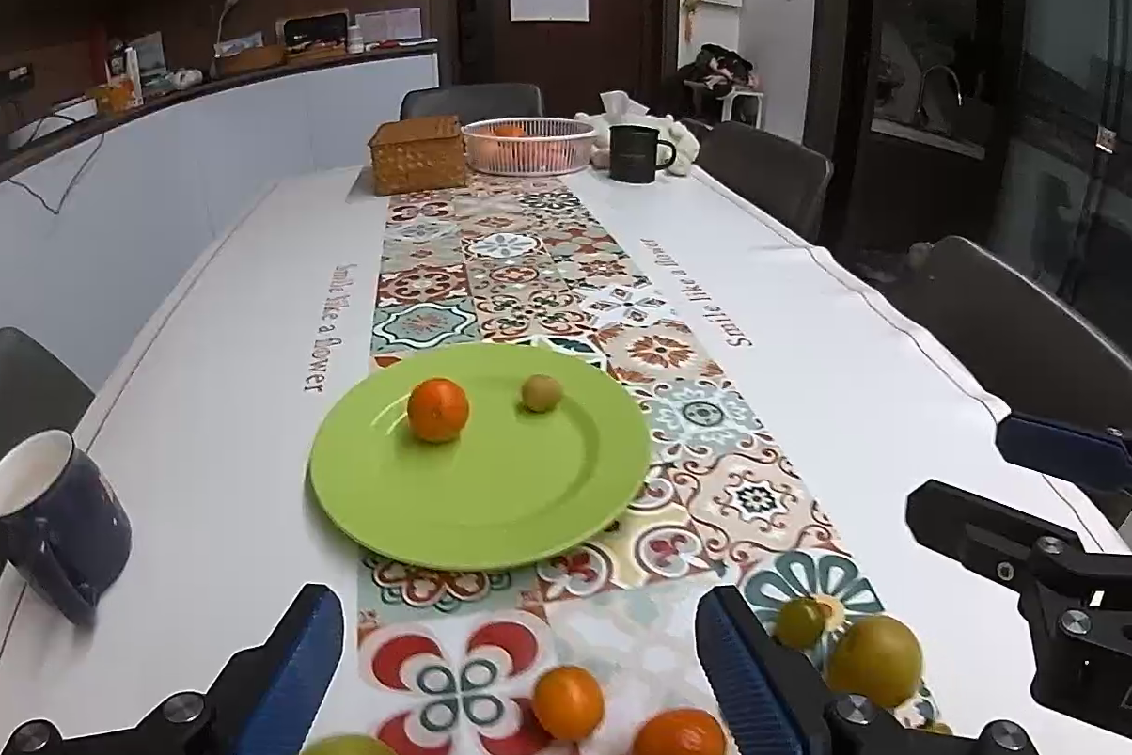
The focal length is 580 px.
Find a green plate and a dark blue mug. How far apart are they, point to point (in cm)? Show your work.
Green plate: pixel (479, 500), depth ≈ 35.1 cm
Dark blue mug: pixel (61, 524), depth ≈ 25.6 cm
Difference across the image ≈ 24.1 cm
Depth difference = 35.1 - 25.6 = 9.5 cm
Total distance = √(difference across the image² + depth difference²) = √(24.1² + 9.5²) = 25.9 cm
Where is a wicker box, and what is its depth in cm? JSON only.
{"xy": [420, 157], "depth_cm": 86.8}
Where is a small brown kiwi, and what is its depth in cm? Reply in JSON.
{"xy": [541, 392], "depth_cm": 40.3}
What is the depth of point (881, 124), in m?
1.660
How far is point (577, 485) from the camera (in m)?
0.353
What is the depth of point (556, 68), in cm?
207.9
